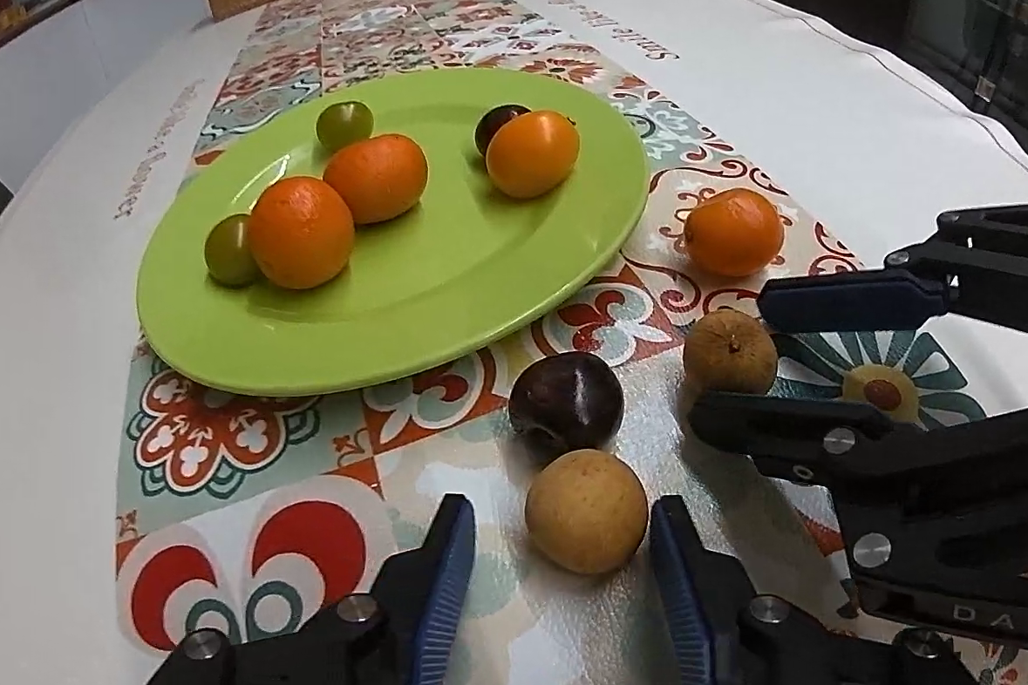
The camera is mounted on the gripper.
Prompt: Tell me how wide the tan round fruit near <584, 510> is. Answer in a sentence.
Response: The tan round fruit near <584, 510> is approximately 1.1 inches in width.

Prompt: What is the true 3D distance from the tan round fruit near <584, 510> to the green tomato near <230, 261>? Answer in a sentence.
Response: The distance from the tan round fruit near <584, 510> to the green tomato near <230, 261> is 6.1 inches.

